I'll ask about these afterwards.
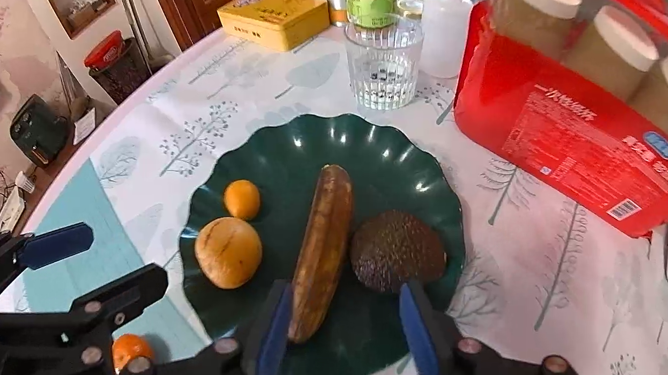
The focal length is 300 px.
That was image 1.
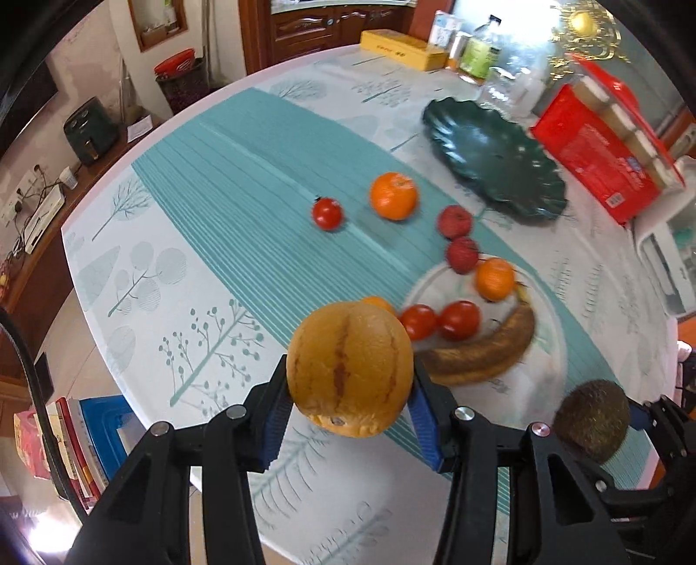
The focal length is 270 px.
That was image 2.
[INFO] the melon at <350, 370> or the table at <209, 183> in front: the melon
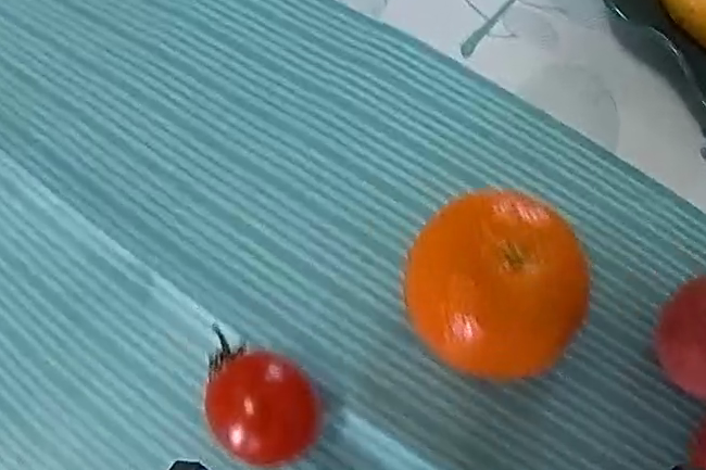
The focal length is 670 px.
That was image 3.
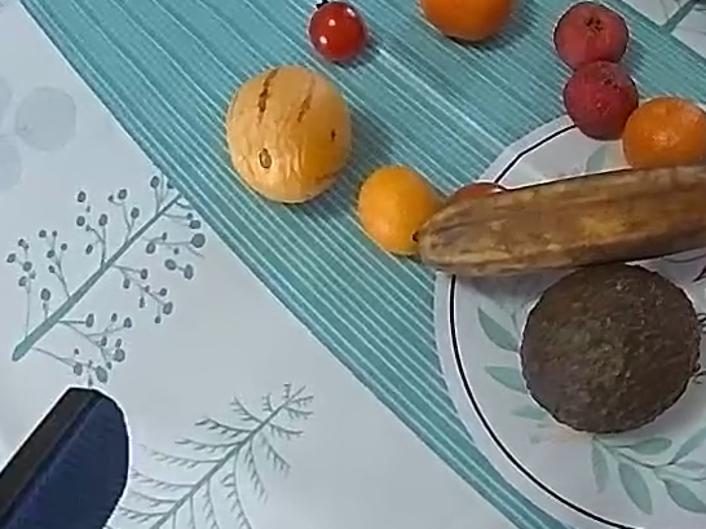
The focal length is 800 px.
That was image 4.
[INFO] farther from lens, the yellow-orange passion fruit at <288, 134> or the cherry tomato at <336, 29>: the cherry tomato
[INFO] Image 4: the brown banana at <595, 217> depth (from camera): 27 centimeters
